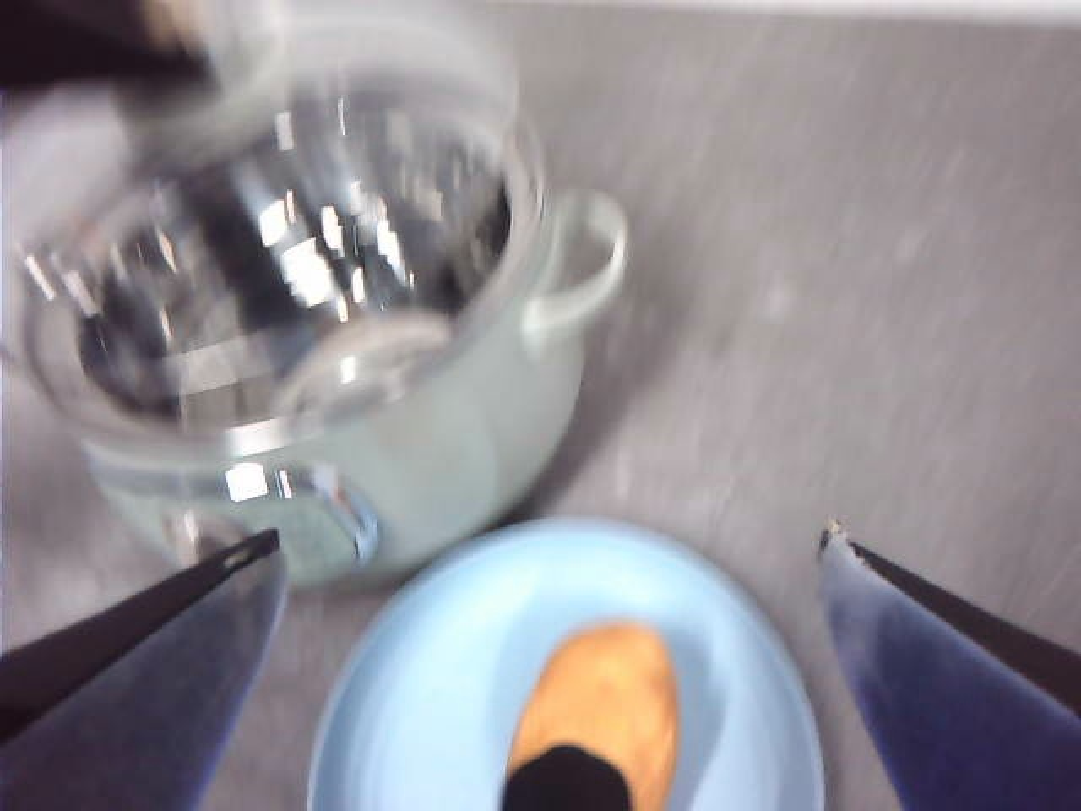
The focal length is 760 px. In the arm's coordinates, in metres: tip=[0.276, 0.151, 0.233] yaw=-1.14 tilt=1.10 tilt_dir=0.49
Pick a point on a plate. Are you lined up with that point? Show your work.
Plate: at (429, 696)
Where the gripper would land if it went straight down: (607, 802)
Offset right in the picture ~ -0.079 m
Offset up in the picture ~ 0.057 m
Picture right, in the arm's axes = (cos(yaw), sin(yaw)) = (cos(-1.14), sin(-1.14)) = (0.418, -0.909)
Picture up, in the arm's axes = (-sin(yaw), cos(yaw)) = (0.909, 0.418)
Move = offset right * picture right + offset up * picture up = -0.079 * (0.418, -0.909) + 0.057 * (0.909, 0.418) = (0.019, 0.096) m
New position = tip + move = (0.276, 0.151) + (0.019, 0.096) = (0.295, 0.247) m
Distance to move = sqrt(0.019**2 + 0.096**2) = 0.098 m
Lined up (within 0.02 m)? 0.098 >= 0.02, so no
